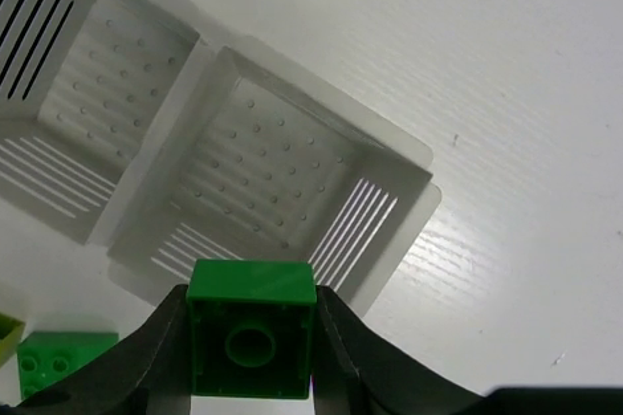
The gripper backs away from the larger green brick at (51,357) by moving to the right.
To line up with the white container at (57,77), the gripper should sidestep left.
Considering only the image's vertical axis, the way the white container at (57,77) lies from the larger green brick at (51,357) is up.
